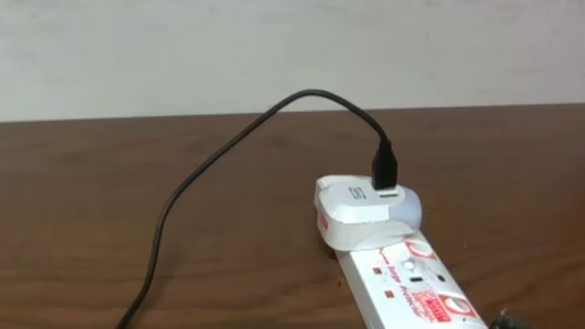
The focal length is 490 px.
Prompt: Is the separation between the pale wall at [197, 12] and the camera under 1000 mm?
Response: yes

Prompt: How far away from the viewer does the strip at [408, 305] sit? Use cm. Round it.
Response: It's roughly 31 cm from the lens.

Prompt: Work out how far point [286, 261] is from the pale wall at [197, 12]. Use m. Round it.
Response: Just about 0.33 m.

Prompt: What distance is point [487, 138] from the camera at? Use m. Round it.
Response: Its depth is about 0.60 m.

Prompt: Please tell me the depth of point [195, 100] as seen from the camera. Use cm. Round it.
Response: I'd estimate 61 cm.

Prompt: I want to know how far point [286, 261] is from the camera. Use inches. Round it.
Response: Depth: 15 in.

